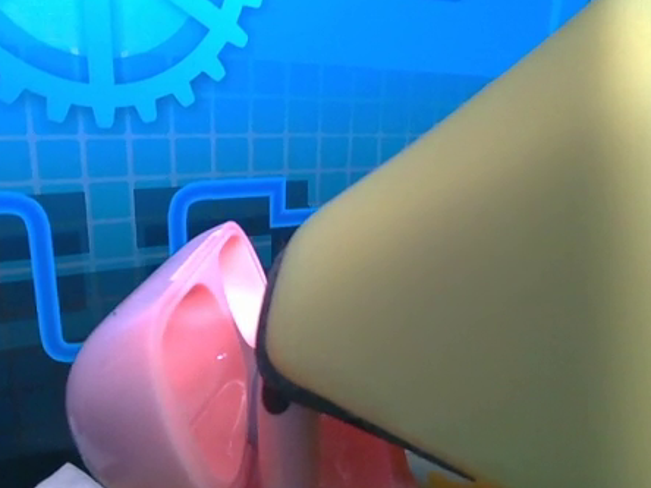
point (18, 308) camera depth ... 46 cm
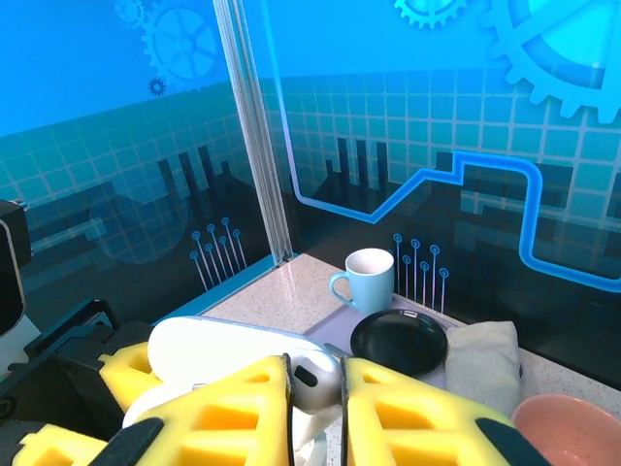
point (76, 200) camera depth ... 63 cm
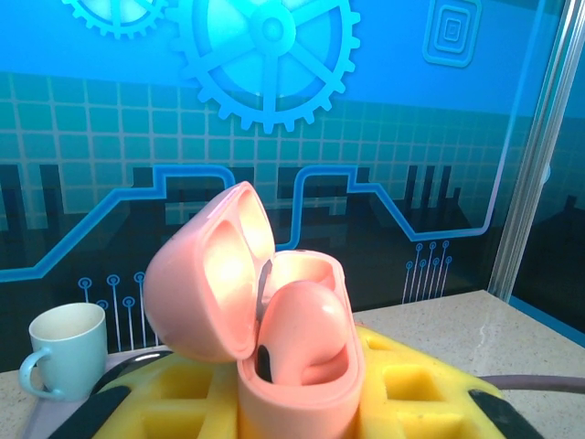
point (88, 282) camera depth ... 51 cm
